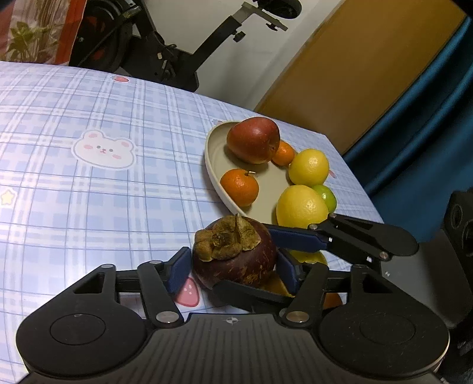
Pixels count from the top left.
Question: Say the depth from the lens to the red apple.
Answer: Approximately 24.7 cm

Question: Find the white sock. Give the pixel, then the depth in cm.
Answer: Not found

